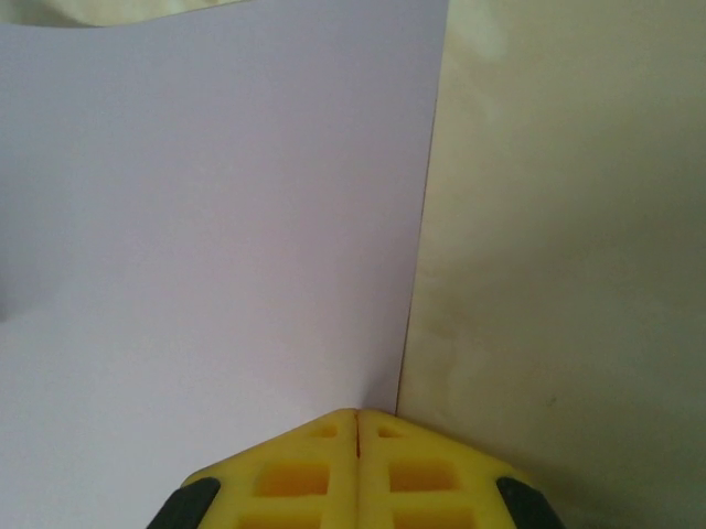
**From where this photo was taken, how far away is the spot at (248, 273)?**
Roughly 0.109 m.

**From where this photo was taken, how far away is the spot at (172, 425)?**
Roughly 0.133 m.

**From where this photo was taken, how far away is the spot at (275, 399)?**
Roughly 0.110 m.

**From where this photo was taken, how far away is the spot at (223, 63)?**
Roughly 0.103 m.

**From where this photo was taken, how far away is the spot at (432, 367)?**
Roughly 0.083 m.

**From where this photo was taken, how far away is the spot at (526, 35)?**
Roughly 0.064 m.

